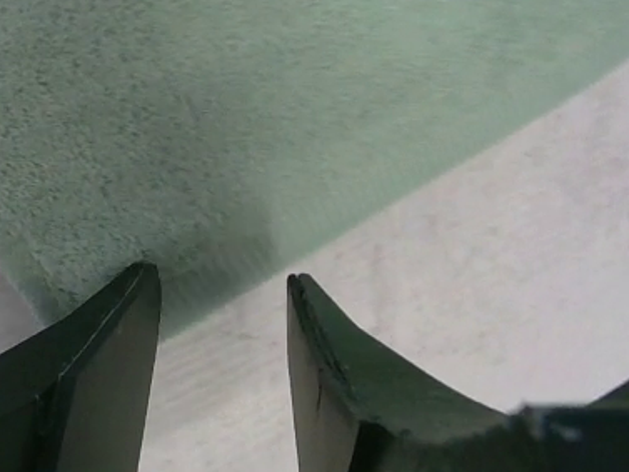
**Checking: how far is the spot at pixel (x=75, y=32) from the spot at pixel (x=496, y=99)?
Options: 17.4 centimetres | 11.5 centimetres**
11.5 centimetres

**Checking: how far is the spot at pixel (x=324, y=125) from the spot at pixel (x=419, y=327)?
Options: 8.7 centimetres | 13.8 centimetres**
8.7 centimetres

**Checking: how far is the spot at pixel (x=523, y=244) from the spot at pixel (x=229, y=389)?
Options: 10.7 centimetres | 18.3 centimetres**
10.7 centimetres

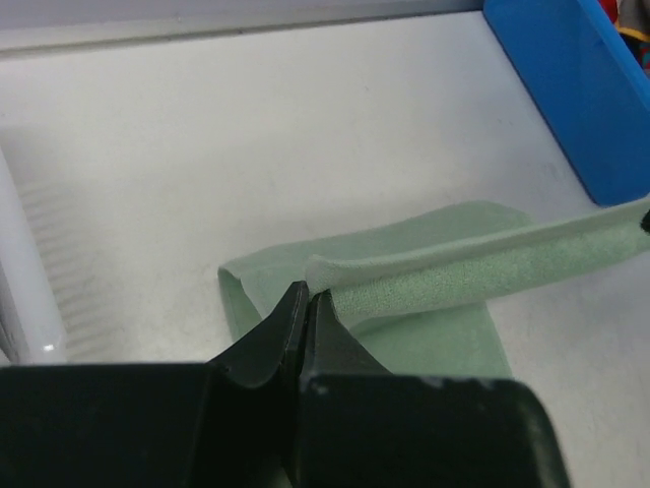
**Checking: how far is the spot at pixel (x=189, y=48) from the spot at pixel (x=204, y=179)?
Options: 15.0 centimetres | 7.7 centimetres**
15.0 centimetres

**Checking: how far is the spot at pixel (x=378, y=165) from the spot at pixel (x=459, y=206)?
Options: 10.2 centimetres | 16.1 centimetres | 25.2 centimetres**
10.2 centimetres

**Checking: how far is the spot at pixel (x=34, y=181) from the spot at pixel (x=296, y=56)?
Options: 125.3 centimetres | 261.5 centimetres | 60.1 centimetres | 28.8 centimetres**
28.8 centimetres

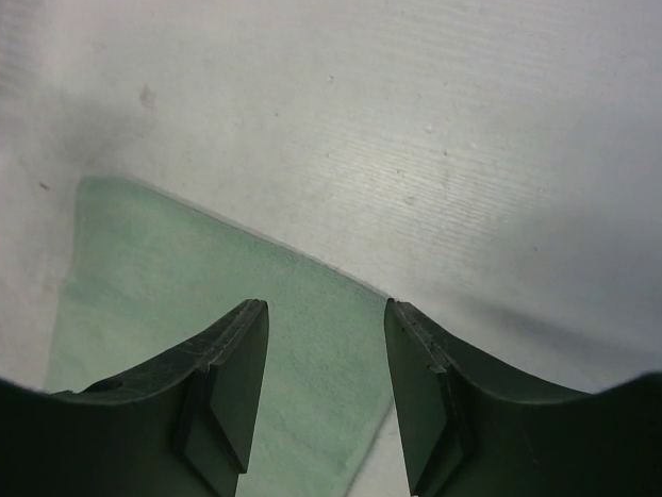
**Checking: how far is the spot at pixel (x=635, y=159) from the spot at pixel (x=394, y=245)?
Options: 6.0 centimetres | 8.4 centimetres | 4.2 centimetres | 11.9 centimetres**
11.9 centimetres

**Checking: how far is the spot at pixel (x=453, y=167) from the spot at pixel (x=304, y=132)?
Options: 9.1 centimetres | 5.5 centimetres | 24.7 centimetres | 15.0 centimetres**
9.1 centimetres

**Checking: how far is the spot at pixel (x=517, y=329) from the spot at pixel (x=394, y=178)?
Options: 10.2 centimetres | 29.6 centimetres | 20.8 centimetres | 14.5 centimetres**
10.2 centimetres

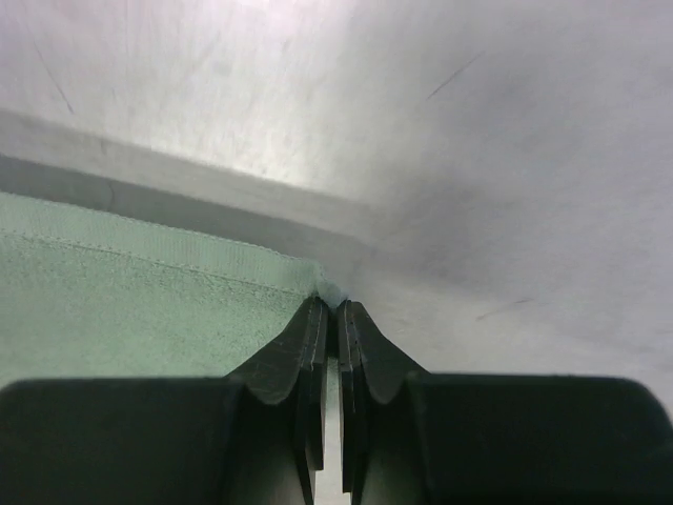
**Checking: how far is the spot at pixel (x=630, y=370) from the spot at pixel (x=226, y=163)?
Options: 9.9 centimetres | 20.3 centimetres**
20.3 centimetres

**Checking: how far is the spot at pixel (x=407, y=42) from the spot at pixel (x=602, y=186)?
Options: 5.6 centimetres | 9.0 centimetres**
9.0 centimetres

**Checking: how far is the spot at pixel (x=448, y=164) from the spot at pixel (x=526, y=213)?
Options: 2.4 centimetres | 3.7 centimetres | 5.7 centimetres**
3.7 centimetres

